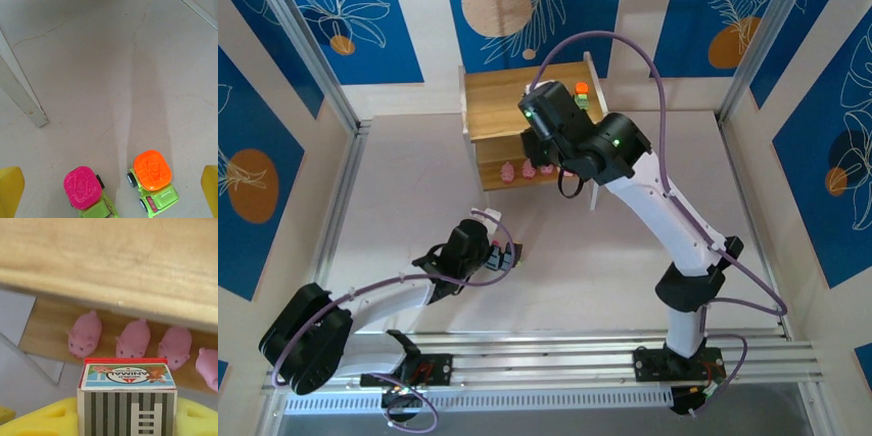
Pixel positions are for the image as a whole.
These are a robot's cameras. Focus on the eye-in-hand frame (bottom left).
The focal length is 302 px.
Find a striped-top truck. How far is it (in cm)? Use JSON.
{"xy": [126, 406], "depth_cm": 7.5}
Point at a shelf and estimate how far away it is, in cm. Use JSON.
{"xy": [109, 223], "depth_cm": 18.0}
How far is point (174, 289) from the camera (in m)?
0.16
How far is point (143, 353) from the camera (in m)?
0.31
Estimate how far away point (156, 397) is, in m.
0.08
